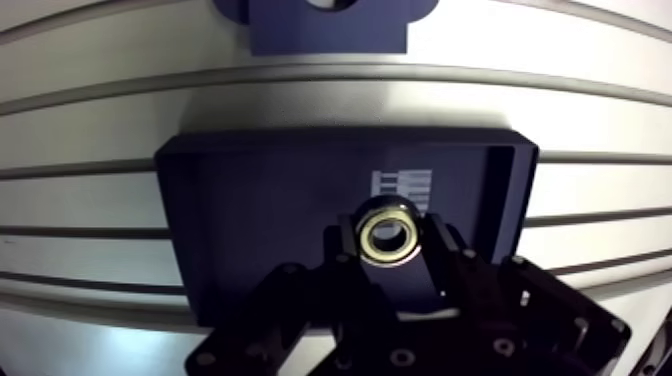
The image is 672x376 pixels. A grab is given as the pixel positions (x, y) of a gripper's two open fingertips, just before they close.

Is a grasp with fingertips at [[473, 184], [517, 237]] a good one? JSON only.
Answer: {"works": false, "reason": "slips"}

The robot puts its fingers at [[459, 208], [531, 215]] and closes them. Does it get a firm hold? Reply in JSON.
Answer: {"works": true}

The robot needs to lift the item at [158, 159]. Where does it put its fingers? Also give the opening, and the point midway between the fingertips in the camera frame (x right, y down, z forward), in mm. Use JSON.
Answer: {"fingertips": [[351, 109], [352, 158]], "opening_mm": 28, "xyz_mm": [17, -31, 208]}

